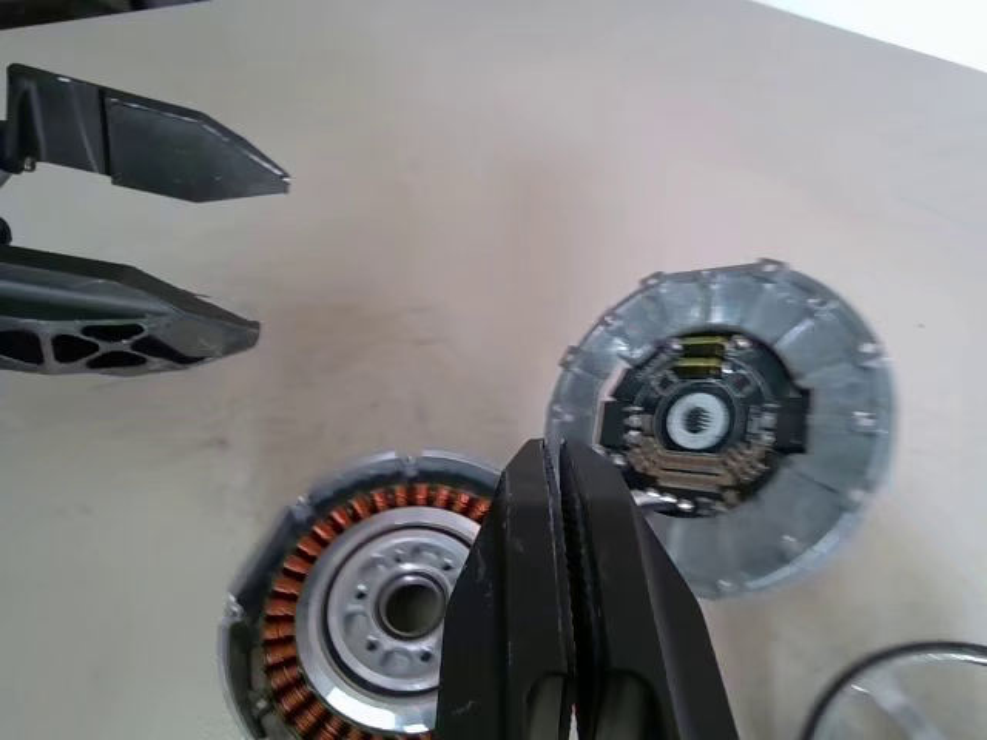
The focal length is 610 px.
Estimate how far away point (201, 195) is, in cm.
18.9
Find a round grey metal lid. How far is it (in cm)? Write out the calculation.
Pixel: (717, 363)
Endpoints: (626, 298), (850, 529)
Apparent span = √((850 - 626)² + (529 - 298)²) = 322 px
Real span ≈ 6.1 cm
Distance from the camera = focal length · real span / apparent span = 610 · 6.1 / 322 = 11.6 cm
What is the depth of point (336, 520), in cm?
16.1
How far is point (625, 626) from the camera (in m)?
0.06
